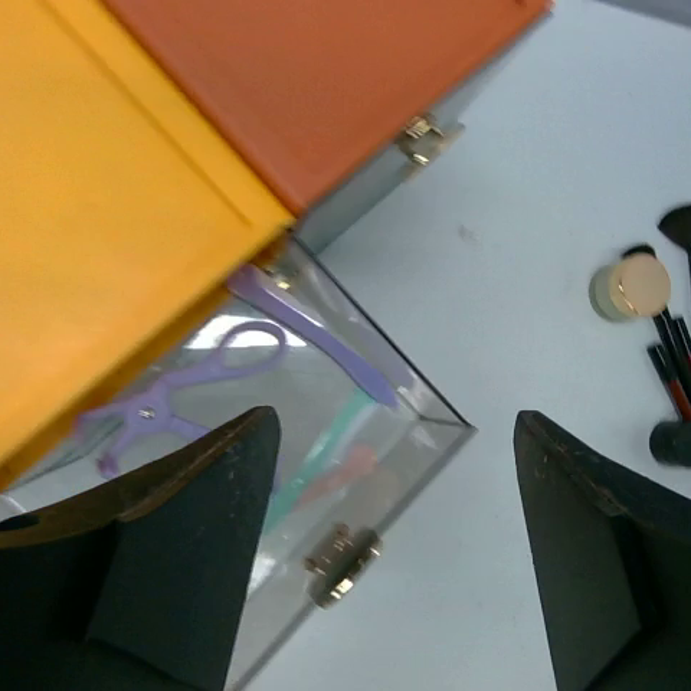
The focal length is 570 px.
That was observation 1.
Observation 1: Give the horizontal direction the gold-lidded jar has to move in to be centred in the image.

left

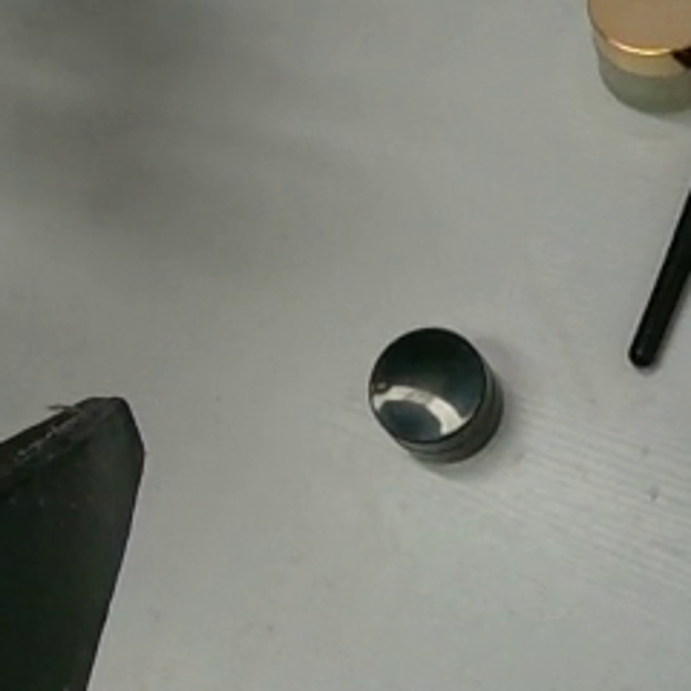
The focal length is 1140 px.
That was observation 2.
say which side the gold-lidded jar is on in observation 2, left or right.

right

